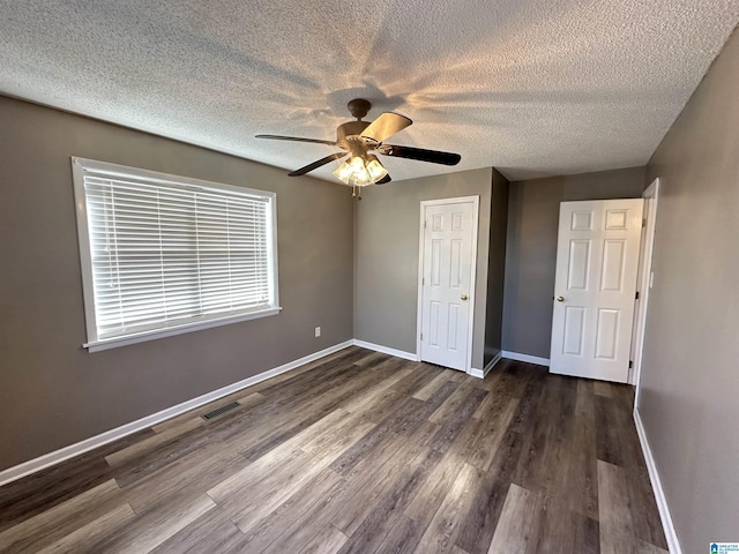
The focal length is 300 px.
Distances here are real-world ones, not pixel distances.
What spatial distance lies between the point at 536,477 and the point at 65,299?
3368mm

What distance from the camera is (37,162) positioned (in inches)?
75.2

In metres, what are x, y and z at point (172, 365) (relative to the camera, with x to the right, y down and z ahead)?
(-1.71, 0.77, 2.59)

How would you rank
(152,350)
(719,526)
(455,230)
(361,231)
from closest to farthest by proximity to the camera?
(719,526)
(152,350)
(455,230)
(361,231)

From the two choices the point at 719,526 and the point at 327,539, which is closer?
the point at 719,526

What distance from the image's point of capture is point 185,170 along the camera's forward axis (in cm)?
259

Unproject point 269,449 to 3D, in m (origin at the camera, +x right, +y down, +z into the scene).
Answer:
(-0.74, 1.28, 2.21)

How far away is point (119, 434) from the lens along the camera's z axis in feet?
7.57

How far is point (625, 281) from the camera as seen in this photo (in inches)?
124

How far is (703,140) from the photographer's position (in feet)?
4.91

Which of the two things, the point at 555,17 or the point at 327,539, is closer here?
the point at 555,17

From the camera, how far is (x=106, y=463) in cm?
205

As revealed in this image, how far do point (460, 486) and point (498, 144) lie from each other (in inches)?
101

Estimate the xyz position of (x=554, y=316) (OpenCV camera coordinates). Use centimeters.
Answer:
(218, 47, 352)

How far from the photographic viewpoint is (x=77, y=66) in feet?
4.89

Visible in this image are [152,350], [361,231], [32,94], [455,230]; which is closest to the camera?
[32,94]

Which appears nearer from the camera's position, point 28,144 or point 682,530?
point 682,530

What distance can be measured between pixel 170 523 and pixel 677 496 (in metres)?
2.62

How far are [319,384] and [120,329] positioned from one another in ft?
5.96

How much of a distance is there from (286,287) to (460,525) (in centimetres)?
269

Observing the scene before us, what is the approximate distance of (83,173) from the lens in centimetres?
209

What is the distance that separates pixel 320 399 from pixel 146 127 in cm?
269

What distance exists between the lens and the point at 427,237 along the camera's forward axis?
12.2 ft
